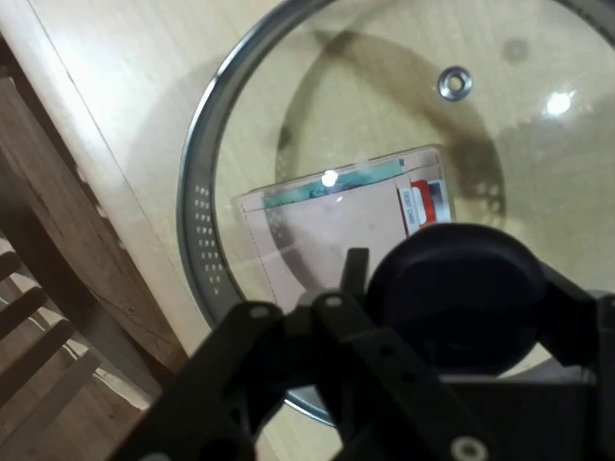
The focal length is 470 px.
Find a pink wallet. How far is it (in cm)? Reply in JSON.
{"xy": [349, 221], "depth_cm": 26.0}
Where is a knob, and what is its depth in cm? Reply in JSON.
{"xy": [455, 276], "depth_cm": 13.4}
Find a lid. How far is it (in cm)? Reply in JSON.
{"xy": [532, 173], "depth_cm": 26.6}
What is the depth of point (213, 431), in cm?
8.1
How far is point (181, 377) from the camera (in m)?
0.094
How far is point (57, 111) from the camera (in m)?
0.242
